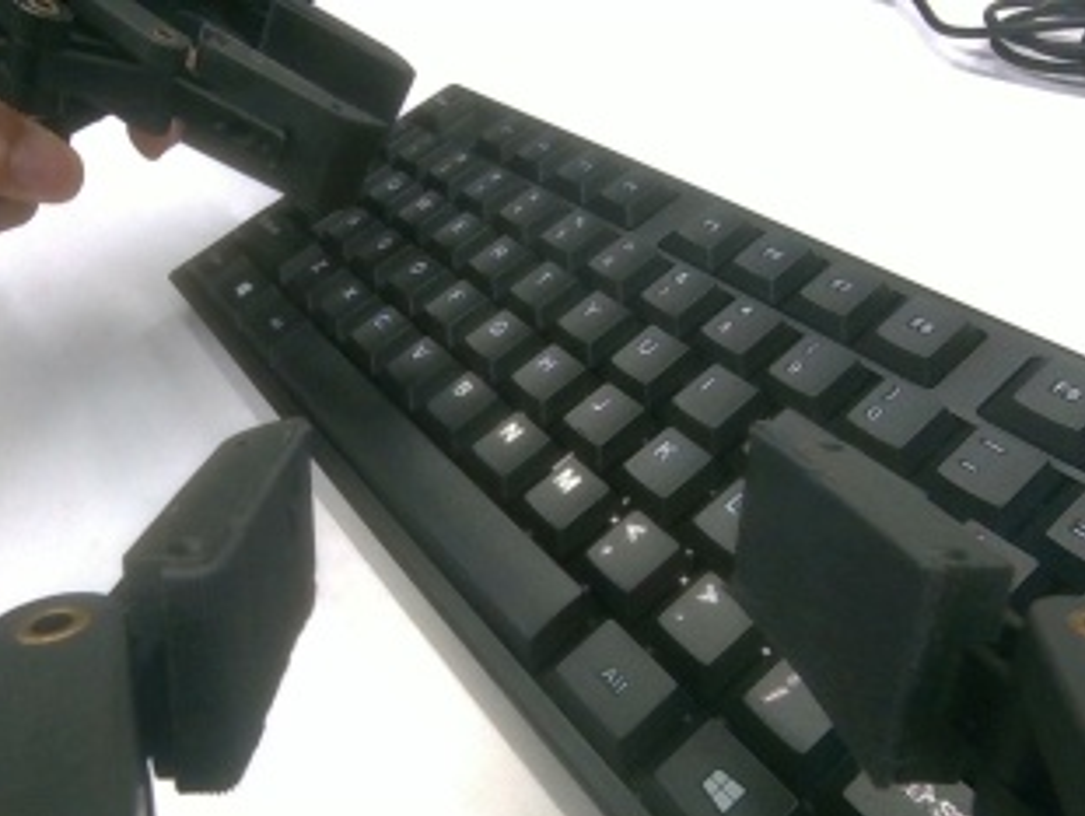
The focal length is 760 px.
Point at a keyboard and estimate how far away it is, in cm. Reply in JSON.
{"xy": [537, 323], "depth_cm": 19.4}
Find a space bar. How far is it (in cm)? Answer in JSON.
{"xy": [512, 583], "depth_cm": 15.0}
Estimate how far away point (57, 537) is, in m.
0.21
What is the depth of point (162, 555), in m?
0.07
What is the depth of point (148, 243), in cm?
30.2
